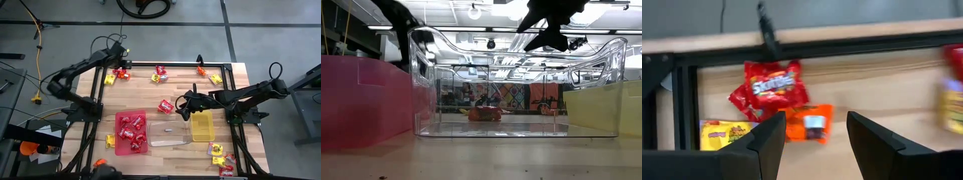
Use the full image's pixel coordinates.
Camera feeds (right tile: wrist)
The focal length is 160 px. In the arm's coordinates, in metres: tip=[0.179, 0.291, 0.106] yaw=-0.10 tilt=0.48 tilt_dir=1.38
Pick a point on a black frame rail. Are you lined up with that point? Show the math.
Black frame rail: at (792, 48)
Going straight down, the gripper lands at: (808, 116)
Offset right in the image ≈ -0.020 m
Offset up in the image ≈ 0.090 m
Image right, in the arm's axes = (cos(yaw), sin(yaw)) = (cos(-0.10), sin(-0.10)) = (0.995, -0.100)
Image up, in the arm's axes = (-sin(yaw), cos(yaw)) = (0.100, 0.995)
Move = offset right × image right + offset up × image up = -0.020 × (0.995, -0.100) + 0.090 × (0.100, 0.995) = (-0.011, 0.092) m
Target = tip + move = (0.179, 0.291) + (-0.011, 0.092) = (0.168, 0.383) m
Distance to move = √((-0.011)² + 0.092²) = 0.093 m
Lined up (within 0.02 m)? 0.093 ≥ 0.02, so no
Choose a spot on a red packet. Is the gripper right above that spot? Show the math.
Red packet: at (776, 85)
Going straight down, the gripper lands at: (808, 116)
Offset right in the image ≈ -0.040 m
Offset up in the image ≈ 0.039 m
Image right, in the arm's axes = (cos(yaw), sin(yaw)) = (cos(-0.10), sin(-0.10)) = (0.995, -0.100)
Image up, in the arm's axes = (-sin(yaw), cos(yaw)) = (0.100, 0.995)
Move = offset right × image right + offset up × image up = -0.040 × (0.995, -0.100) + 0.039 × (0.100, 0.995) = (-0.036, 0.043) m
Target = tip + move = (0.179, 0.291) + (-0.036, 0.043) = (0.143, 0.334) m
Distance to move = √((-0.036)² + 0.043²) = 0.056 m
Lined up (within 0.02 m)? 0.056 ≥ 0.02, so no
